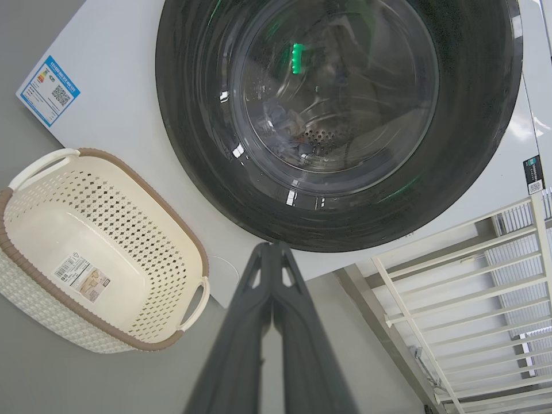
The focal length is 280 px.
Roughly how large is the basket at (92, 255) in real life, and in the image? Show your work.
Actual size ≈ 28.3 cm
Opposite edges: (12, 181), (180, 336)
Size in the image = √((180 − 12)² + (336 − 181)²) = 229 px
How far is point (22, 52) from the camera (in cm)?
51.4
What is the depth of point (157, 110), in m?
0.43
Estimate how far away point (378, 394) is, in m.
1.29
